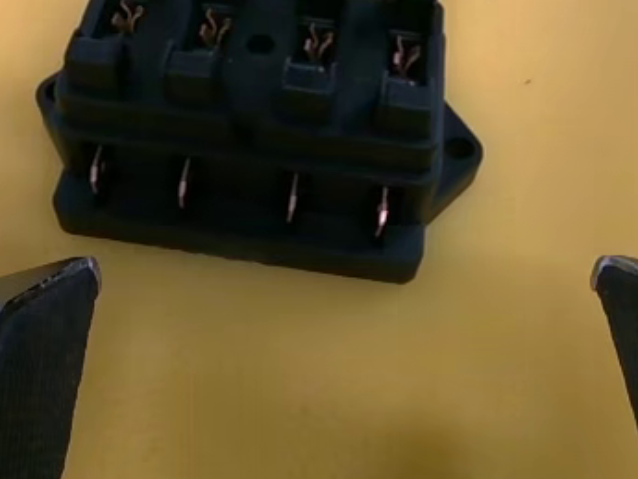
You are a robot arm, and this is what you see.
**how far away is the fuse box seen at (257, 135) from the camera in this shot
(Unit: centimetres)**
12.1 cm.

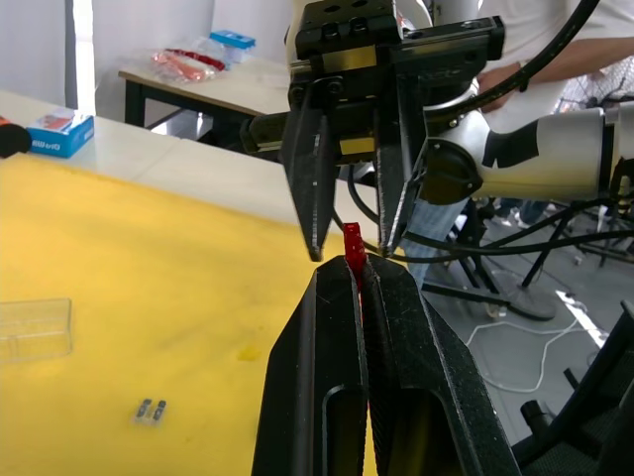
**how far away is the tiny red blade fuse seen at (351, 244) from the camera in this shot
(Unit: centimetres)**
9.5 cm.

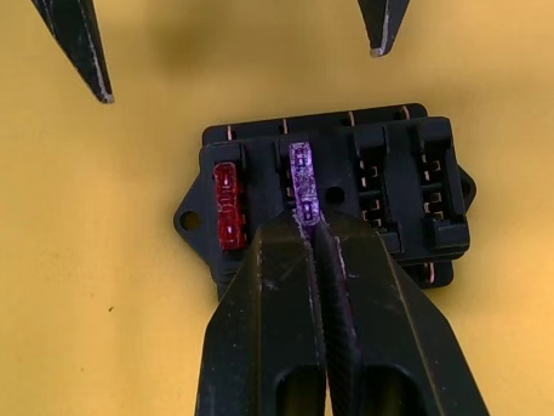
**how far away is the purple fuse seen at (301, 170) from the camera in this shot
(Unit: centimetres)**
11.2 cm.

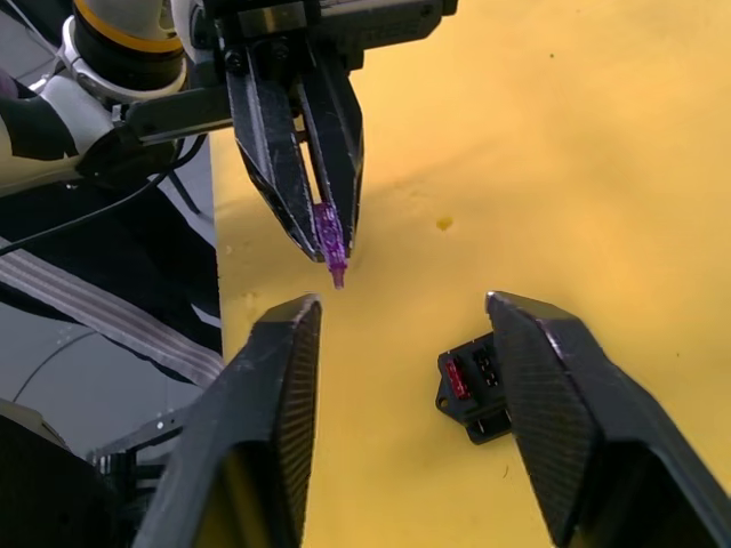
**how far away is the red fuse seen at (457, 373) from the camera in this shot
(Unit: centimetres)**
23.1 cm.

